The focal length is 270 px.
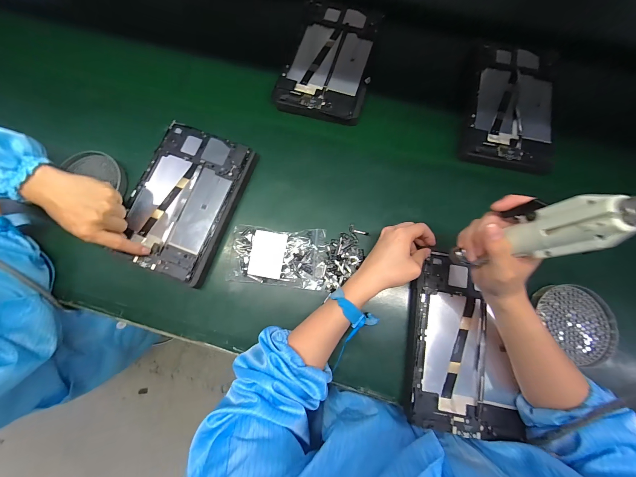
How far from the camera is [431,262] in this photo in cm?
40.8

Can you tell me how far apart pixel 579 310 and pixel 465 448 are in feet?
0.871

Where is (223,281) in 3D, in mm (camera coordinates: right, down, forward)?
(-149, 68, 423)

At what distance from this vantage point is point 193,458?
1.001ft

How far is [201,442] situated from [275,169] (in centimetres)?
39.9

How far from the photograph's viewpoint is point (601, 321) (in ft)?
1.291

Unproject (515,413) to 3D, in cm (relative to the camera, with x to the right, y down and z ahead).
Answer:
(25.9, 22.9, 35.2)

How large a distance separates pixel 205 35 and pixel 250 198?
27.95 inches

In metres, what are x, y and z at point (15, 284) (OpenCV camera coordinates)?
(-0.422, 0.064, 0.375)

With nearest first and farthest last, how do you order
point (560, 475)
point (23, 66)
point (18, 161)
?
point (560, 475) < point (18, 161) < point (23, 66)

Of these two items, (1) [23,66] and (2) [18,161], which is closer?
(2) [18,161]

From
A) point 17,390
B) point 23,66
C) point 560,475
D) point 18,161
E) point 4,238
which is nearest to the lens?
point 560,475

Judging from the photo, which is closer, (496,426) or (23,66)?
(496,426)

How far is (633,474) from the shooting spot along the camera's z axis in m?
0.267

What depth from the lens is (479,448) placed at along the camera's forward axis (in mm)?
343

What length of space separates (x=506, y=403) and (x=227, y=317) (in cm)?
41.9

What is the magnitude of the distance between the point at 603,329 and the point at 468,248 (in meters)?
0.282

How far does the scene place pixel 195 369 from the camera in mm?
1079

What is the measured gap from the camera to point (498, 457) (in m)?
0.332

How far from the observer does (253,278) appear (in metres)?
0.423

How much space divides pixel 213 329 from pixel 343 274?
218mm

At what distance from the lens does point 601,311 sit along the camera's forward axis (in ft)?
1.286

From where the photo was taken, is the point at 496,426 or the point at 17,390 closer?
the point at 496,426
